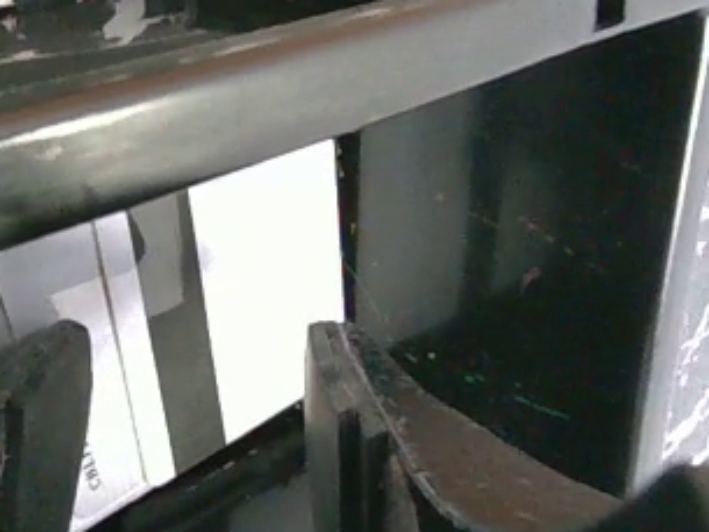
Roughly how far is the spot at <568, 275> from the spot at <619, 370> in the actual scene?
0.017m.
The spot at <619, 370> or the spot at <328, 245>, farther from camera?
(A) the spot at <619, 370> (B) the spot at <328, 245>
(B)
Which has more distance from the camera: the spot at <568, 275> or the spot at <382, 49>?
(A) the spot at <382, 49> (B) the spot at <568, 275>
(B)
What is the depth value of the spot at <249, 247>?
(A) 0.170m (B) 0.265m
(A)
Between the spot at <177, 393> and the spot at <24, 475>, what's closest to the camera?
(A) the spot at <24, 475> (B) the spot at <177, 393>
(A)
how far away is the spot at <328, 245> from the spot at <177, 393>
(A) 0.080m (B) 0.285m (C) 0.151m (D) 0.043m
(D)
